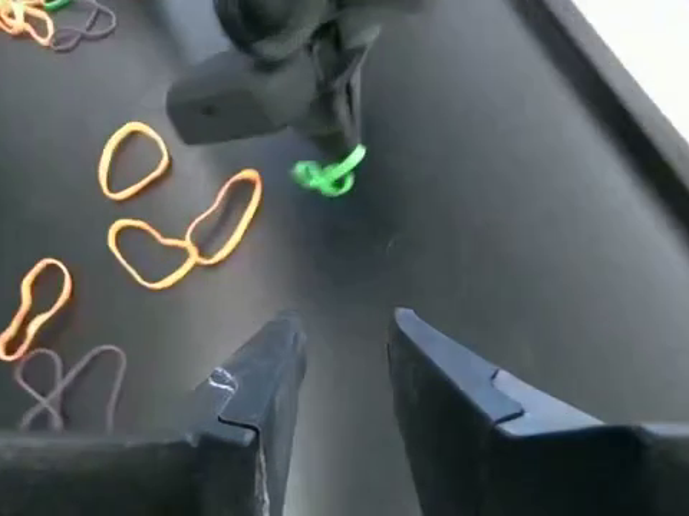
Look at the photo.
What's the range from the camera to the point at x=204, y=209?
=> 13.2 inches
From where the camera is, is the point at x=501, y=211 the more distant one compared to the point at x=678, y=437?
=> Yes
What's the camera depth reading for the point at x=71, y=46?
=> 16.4 inches
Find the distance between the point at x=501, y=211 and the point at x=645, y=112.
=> 4.7 inches
